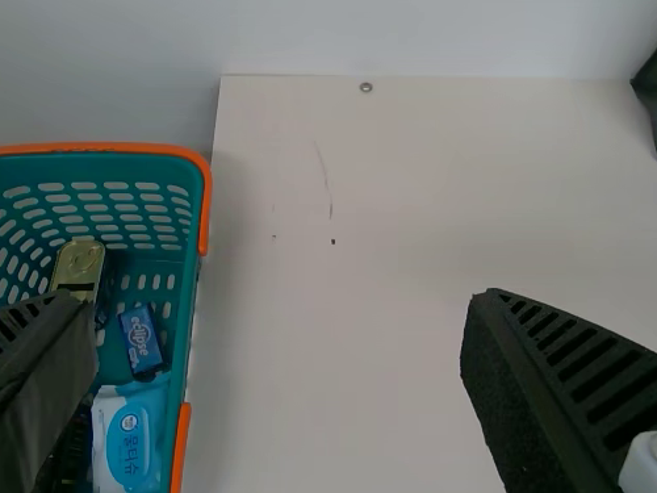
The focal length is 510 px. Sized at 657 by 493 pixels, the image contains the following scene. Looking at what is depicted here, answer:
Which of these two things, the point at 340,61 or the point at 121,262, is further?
the point at 121,262

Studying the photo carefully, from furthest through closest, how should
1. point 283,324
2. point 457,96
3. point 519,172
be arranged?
1. point 457,96
2. point 519,172
3. point 283,324

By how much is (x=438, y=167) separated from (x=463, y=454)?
285 mm

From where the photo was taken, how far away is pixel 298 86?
59.1 centimetres

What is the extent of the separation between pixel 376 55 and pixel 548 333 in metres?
0.53

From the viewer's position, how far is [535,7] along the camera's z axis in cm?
53.0

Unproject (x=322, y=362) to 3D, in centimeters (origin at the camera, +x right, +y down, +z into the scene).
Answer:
(-0.5, 10.1, 44.6)

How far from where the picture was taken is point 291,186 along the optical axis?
0.53 meters

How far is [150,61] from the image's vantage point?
57.2 cm

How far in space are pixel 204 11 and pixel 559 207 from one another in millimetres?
413

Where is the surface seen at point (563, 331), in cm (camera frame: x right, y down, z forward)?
(4.4, 1.6, 9.6)

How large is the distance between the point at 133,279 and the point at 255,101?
0.859 ft

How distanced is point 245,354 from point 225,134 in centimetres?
24.5

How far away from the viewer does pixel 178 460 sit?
342mm

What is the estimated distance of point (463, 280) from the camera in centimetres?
48.7

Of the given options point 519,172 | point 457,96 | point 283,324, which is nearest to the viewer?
point 283,324

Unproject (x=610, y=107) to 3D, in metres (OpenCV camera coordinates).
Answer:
(0.323, -0.159, 0.596)

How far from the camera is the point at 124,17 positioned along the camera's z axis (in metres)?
0.52

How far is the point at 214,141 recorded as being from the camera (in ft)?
1.81

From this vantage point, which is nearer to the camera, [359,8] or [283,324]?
[283,324]

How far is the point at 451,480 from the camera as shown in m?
0.41

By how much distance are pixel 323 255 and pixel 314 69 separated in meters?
0.23
